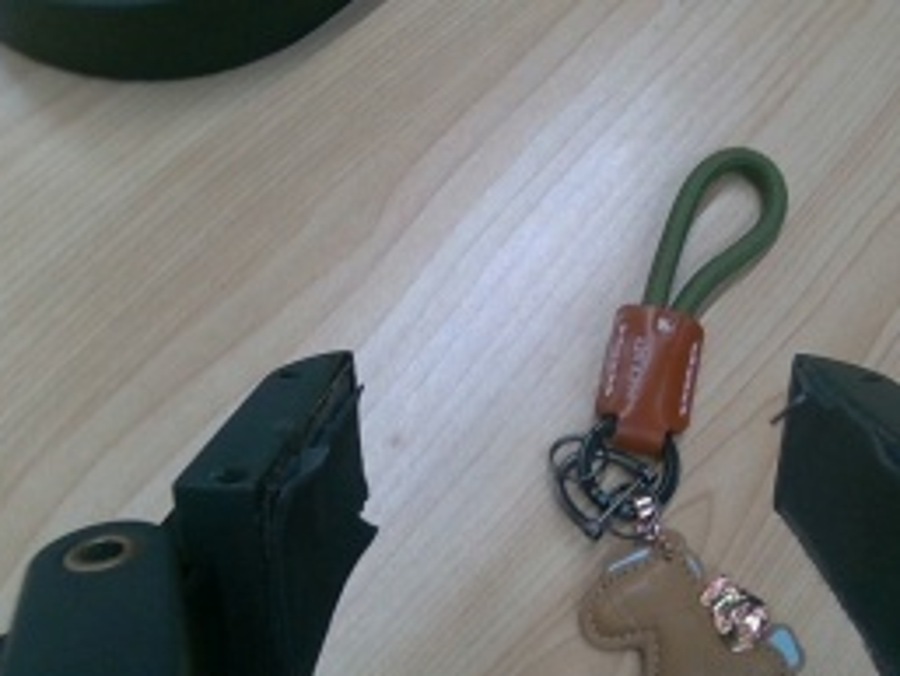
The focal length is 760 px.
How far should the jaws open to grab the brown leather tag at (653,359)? 2.4cm
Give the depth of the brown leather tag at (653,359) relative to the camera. 20.5cm
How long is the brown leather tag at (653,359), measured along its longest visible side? 4.1cm
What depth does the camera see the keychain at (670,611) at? 19.3cm
